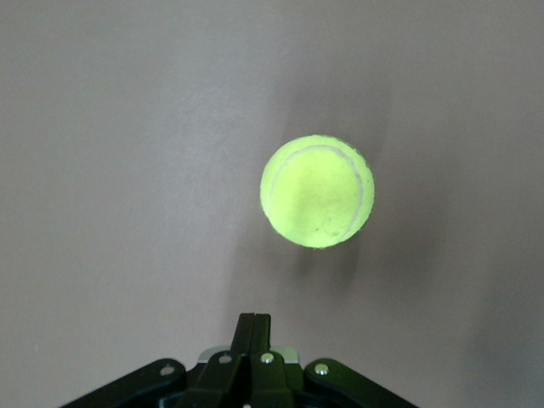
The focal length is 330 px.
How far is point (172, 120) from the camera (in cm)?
22.1
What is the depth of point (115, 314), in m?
0.24
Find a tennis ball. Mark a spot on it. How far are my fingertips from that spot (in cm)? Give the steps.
Where the fingertips would meet: at (253, 332), depth ≈ 16.4 cm
Tennis ball: at (316, 182), depth ≈ 17.6 cm
Forward = object depth - fingertip depth = 17.6 - 16.4 = 1.2 cm
Right of the fingertips ≈ 3.3 cm
Down from the fingertips ≈ -7.6 cm
Total distance = √(forward² + right² + down²) = √(1.2² + 3.3² + (-7.6)²) = 8.4 cm
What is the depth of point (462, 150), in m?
0.22
